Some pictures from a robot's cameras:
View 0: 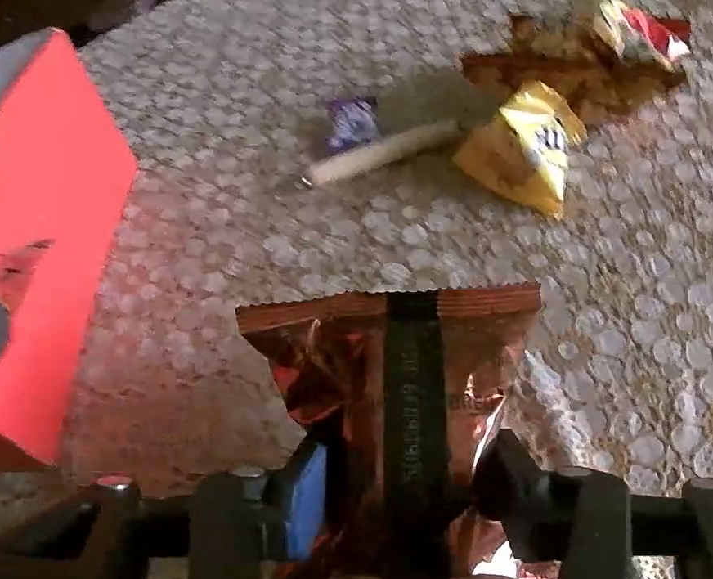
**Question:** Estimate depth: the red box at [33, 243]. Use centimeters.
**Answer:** 24.4 cm

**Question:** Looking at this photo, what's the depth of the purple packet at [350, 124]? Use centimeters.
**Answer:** 32.3 cm

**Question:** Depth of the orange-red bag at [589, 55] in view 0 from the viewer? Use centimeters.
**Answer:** 24.5 cm

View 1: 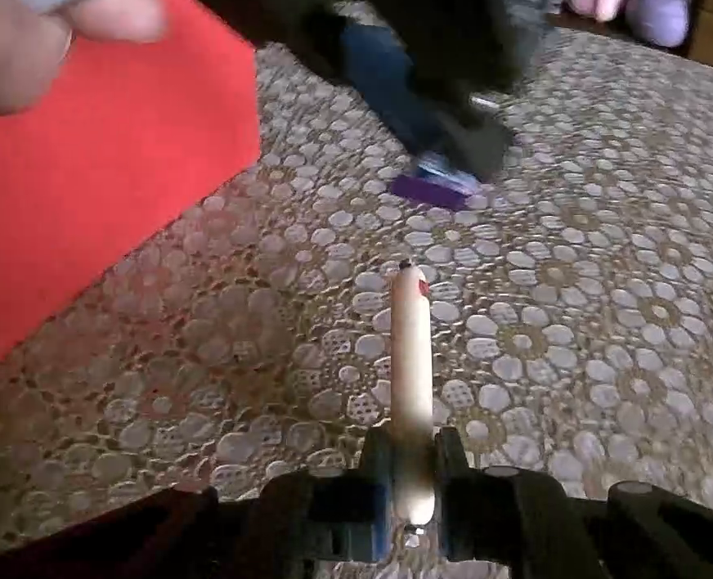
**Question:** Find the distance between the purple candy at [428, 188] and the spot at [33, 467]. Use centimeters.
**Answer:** 16.5 cm

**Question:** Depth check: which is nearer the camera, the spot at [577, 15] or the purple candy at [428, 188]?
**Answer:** the purple candy at [428, 188]

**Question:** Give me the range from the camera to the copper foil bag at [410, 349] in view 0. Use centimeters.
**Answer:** 13.2 cm

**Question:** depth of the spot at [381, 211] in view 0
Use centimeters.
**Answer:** 29.0 cm

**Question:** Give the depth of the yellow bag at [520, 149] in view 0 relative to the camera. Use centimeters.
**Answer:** 25.1 cm

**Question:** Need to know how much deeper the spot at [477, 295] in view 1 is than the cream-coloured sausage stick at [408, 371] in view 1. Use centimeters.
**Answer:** 12.8 cm

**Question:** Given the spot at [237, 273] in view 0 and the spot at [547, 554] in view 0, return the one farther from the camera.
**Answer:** the spot at [237, 273] in view 0

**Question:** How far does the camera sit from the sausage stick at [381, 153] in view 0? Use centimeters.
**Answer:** 30.3 cm

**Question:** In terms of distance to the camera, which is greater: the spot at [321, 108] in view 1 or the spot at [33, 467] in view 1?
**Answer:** the spot at [321, 108] in view 1

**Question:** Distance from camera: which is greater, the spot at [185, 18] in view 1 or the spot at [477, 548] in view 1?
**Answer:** the spot at [185, 18] in view 1

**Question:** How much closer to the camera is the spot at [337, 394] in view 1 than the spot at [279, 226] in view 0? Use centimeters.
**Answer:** 9.1 cm

